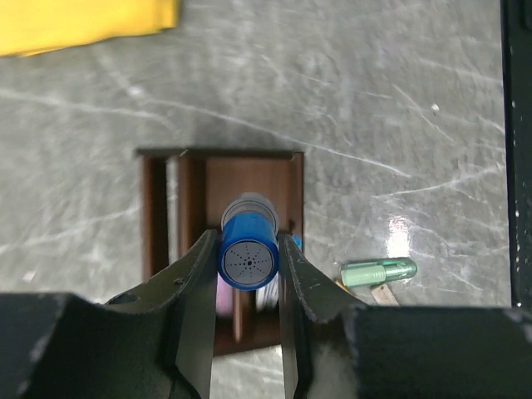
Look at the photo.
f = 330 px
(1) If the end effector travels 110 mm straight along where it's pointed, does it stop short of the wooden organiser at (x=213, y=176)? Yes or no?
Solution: Yes
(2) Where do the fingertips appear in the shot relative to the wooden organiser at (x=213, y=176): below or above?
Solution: Below
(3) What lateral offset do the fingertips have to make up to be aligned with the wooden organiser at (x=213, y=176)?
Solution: 5 cm left
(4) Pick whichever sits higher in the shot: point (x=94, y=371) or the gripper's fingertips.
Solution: The gripper's fingertips
